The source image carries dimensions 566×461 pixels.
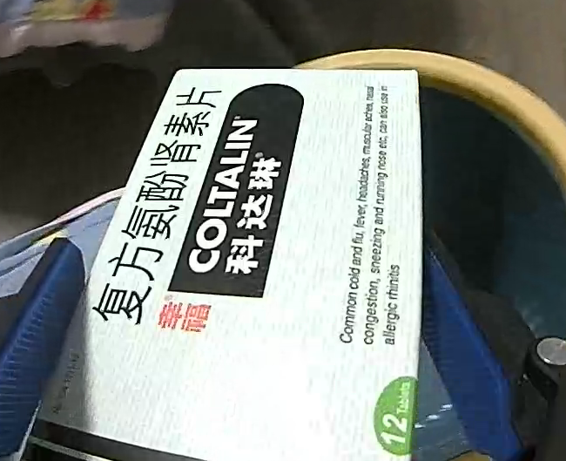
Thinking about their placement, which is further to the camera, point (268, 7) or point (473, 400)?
point (268, 7)

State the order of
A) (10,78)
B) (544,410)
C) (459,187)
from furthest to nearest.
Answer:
(10,78) > (459,187) > (544,410)

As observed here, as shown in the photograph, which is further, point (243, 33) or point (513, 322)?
point (243, 33)

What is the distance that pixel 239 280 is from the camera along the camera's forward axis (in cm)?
10.8

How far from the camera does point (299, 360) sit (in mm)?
94

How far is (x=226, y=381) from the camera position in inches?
3.64

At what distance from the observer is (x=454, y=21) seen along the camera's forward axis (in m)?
0.63

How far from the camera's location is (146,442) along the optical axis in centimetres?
8.7

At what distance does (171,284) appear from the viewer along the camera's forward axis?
10.9 centimetres

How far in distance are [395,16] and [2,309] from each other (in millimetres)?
673

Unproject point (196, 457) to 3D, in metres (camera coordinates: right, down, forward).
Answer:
(-0.014, 0.039, 0.086)

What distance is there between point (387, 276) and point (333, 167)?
0.03 meters

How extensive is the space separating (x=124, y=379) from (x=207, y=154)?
61mm

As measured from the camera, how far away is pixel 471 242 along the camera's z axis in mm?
423

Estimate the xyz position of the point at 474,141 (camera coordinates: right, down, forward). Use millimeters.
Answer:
(123, -53, 326)

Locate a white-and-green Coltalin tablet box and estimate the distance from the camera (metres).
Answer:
[261, 310], 0.103 metres

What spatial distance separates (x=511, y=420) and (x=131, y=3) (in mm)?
278

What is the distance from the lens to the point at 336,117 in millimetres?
133
